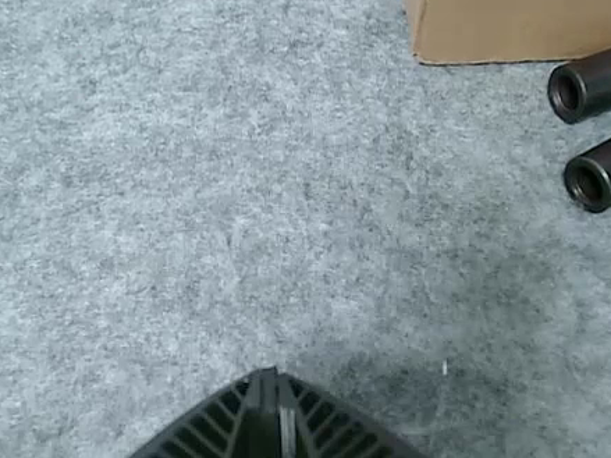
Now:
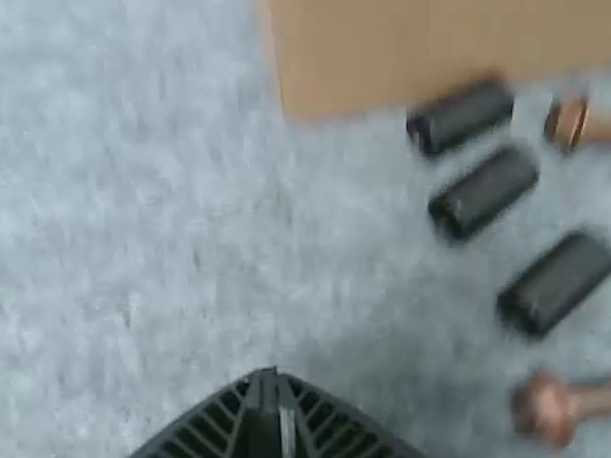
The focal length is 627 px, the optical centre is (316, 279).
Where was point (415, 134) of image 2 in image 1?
[557, 90]
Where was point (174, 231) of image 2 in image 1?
[285, 158]
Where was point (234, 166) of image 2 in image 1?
[354, 98]
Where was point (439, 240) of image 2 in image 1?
[572, 204]
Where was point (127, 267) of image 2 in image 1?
[233, 189]
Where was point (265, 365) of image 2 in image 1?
[370, 310]
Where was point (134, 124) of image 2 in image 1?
[252, 42]
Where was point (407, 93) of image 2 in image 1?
[552, 44]
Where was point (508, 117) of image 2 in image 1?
out of view
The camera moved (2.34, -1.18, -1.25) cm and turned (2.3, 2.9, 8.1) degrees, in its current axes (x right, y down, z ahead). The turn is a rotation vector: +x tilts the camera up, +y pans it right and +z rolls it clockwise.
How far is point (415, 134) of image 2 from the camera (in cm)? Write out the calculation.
Same point in image 1: (557, 90)
Lens distortion: small
With the camera's turn undone = (557, 90) rotated by (-2.3, -2.9, -8.1) degrees = (492, 91)
Disparity in x = 492 − 415 = 77 px
Pixels from centre = 492 − 316 = 176 px
Depth = (focal length × move right − pixels from centre × move ahead) ÷ disparity = (627 × 2.34 − 176 × (-1.25)) ÷ 77 = (1467.18 − (-220)) ÷ 77 = 1687.18 ÷ 77 = 21.9 cm
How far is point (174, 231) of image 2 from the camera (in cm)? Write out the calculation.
Same point in image 1: (285, 158)
Lens distortion: small
With the camera's turn undone = (285, 158) rotated by (-2.3, -2.9, -8.1) degrees = (239, 191)
Disparity in x = 239 − 174 = 65 px
Pixels from centre = 239 − 316 = -77 px
Depth = (focal length × move right − pixels from centre × move ahead) ÷ disparity = (627 × 2.34 − (-77) × (-1.25)) ÷ 65 = (1467.18 − 96.25) ÷ 65 = 1370.93 ÷ 65 = 21.1 cm
